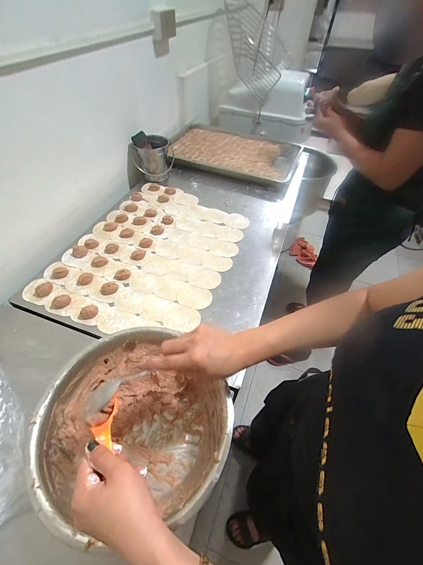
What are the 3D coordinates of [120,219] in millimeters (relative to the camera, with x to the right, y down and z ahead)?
(-300, -207, 865)

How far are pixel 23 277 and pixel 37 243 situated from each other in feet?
0.338

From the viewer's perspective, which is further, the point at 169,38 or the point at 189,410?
the point at 169,38

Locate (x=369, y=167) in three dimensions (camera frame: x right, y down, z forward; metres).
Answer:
(0.479, -0.348, 0.795)

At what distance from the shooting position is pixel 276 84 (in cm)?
123.6

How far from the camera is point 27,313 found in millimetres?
634

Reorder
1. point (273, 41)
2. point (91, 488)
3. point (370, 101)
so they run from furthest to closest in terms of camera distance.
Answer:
point (370, 101)
point (273, 41)
point (91, 488)

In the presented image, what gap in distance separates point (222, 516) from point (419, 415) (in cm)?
117.0

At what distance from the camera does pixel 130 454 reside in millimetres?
456

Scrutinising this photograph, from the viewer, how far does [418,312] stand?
0.685ft

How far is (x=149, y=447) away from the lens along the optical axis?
463 mm

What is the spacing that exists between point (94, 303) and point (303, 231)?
5.757 ft

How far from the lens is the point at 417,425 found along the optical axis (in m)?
0.161

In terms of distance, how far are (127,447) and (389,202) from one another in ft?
3.243

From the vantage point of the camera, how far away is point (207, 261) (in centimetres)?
77.0

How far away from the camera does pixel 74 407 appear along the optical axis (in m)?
0.437

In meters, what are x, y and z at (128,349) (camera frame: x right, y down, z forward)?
(-0.160, 0.128, 0.502)

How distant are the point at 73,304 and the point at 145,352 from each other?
0.280 m

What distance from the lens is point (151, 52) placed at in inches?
39.85

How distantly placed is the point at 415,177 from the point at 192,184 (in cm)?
73.6

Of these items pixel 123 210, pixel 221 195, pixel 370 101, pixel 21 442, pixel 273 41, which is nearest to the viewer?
pixel 21 442

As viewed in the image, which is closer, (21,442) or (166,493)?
(166,493)
